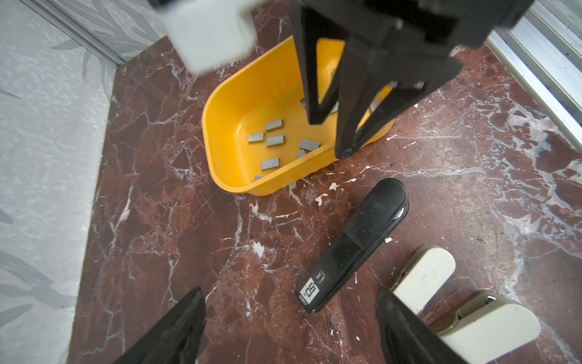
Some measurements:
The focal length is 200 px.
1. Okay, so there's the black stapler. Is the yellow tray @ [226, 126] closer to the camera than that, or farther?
Farther.
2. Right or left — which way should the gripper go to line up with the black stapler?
Right.
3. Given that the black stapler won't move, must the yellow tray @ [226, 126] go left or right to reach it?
Right.
